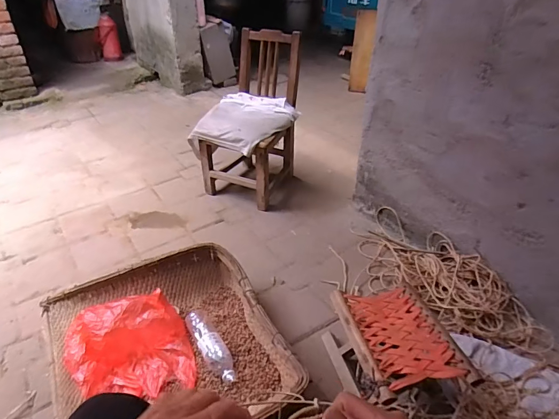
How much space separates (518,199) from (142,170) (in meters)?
1.569

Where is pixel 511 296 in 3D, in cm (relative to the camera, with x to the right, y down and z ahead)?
(69.4, 26.2, 122.5)

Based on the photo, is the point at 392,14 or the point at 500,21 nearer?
the point at 500,21

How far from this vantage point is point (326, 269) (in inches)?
53.19

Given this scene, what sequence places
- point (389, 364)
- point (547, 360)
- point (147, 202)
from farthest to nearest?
point (147, 202) > point (547, 360) > point (389, 364)

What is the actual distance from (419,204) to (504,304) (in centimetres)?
39.9

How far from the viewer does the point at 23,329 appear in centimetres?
111.3

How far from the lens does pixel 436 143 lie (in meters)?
1.252

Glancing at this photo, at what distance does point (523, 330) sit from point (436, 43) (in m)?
0.856

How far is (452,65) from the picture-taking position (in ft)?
3.641

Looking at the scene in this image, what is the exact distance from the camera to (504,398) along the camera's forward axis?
96.5 centimetres

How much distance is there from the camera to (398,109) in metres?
1.319

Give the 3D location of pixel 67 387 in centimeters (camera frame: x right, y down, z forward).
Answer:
(-51.9, 43.5, 91.4)

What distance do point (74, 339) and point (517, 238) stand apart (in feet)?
4.070

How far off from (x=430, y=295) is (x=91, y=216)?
1320mm

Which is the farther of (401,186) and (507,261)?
(401,186)

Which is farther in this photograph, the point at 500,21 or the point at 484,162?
the point at 484,162

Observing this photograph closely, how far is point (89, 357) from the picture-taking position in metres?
0.954

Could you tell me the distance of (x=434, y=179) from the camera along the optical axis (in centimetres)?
130.9

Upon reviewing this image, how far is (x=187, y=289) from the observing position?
46.81 inches

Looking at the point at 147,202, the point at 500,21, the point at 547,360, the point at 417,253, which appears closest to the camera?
the point at 500,21

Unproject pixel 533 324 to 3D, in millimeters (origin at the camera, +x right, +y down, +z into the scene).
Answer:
(733, 335, 1185)

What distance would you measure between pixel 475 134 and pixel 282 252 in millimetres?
713
